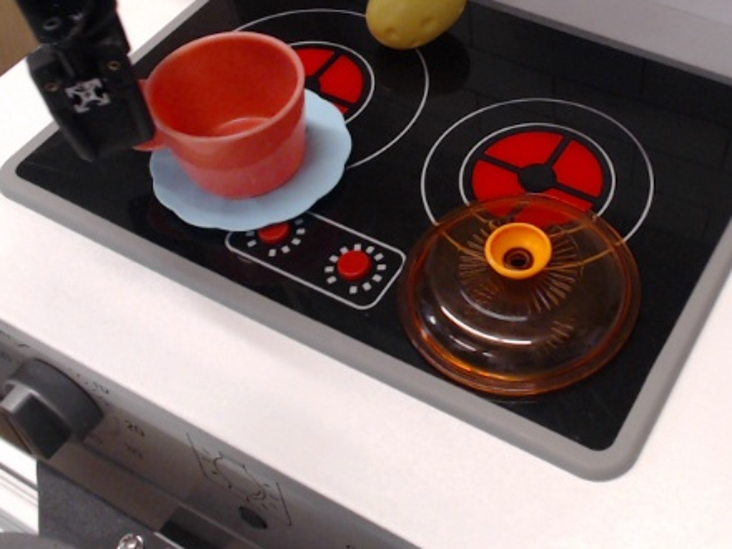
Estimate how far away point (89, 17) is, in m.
0.389
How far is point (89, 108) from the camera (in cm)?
34.5
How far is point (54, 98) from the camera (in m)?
0.326
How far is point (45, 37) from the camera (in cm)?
30.3
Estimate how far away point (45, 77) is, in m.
0.320
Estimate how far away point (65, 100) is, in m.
0.328
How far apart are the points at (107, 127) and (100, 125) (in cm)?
0.2
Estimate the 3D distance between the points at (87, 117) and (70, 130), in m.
0.009
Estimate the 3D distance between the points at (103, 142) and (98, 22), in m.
0.061
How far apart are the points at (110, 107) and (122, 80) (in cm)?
2.0
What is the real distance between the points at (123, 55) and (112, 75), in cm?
0.8
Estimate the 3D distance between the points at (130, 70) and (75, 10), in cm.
2.9
